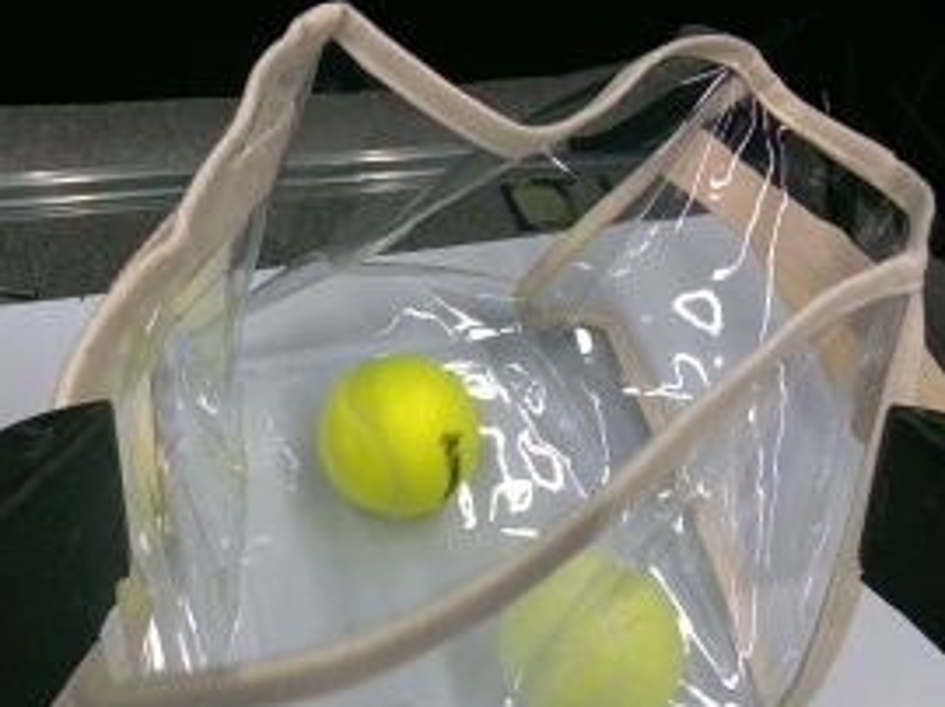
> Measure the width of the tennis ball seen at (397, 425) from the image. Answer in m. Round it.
Something like 0.06 meters.
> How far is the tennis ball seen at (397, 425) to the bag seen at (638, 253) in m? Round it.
It comes to 0.21 meters.
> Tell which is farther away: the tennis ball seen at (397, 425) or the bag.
The bag is further away.
